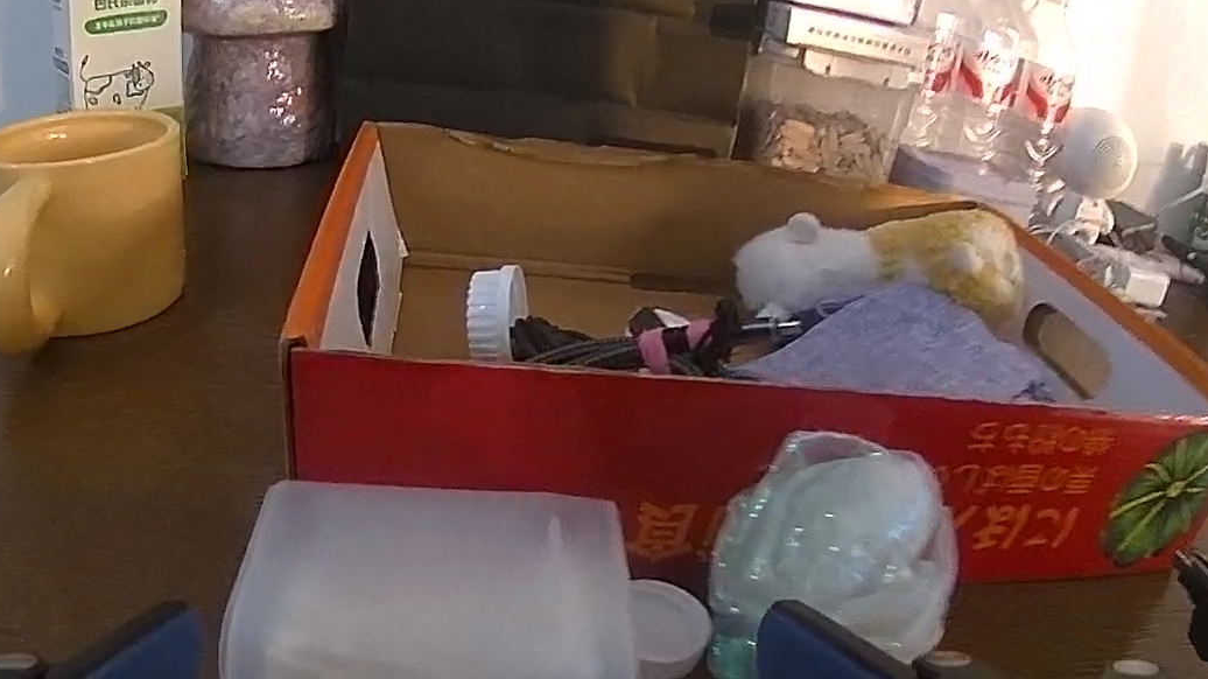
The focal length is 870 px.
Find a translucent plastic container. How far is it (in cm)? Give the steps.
Location: (413, 628)
Edges: (227, 613), (634, 642)
Apparent span = √((634 − 227)² + (642 − 613)²) = 408 px
True span ≈ 8.1 cm
Depth = focal length × true span / apparent span = 870 × 8.1 / 408 = 17.3 cm
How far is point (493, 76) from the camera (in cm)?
52.6
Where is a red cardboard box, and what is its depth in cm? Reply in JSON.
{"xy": [1112, 481], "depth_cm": 22.4}
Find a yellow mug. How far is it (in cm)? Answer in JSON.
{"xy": [76, 249], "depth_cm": 31.4}
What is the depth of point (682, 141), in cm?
53.9
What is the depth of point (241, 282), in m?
0.396
